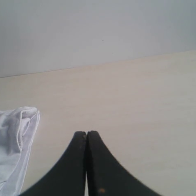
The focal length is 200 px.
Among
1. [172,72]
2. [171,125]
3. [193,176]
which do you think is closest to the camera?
[193,176]

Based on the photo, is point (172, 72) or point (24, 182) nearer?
point (24, 182)

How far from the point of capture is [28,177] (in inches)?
12.77

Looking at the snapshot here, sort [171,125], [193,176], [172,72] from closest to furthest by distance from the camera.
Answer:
[193,176] < [171,125] < [172,72]

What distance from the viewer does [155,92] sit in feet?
1.66

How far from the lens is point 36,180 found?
1.047 feet

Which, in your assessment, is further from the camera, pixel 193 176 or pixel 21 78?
pixel 21 78

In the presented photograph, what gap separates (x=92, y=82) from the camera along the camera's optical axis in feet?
1.90

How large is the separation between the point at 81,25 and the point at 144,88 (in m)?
0.26

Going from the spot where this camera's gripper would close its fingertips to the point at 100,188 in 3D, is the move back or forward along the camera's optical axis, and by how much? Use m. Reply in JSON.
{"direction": "back", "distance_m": 0.056}

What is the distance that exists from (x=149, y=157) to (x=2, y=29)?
517mm

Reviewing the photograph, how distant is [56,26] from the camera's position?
0.58 metres

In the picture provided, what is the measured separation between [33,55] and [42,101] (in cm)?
19.3

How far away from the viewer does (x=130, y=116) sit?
435mm

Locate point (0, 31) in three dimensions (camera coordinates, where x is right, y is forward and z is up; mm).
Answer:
(-284, 566, 194)

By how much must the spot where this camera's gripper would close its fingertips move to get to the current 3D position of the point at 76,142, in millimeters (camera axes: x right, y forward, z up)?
(-5, -21, 7)

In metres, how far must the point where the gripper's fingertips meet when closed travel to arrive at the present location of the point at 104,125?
0.30

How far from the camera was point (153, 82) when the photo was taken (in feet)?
1.79

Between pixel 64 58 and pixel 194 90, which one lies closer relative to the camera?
pixel 194 90

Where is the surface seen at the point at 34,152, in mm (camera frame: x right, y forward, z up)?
(-116, 369, -101)

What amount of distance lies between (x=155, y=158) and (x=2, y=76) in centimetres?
54.8

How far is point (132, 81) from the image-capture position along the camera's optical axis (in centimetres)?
56.1

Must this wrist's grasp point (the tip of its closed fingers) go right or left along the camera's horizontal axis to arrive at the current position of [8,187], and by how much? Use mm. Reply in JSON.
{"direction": "left", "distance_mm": 129}

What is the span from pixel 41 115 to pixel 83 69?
0.817ft

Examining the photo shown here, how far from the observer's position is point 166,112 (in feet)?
1.44

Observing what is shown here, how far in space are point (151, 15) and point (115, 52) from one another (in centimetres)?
14.9

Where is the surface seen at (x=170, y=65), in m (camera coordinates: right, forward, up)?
(0.218, 0.621, 0.098)
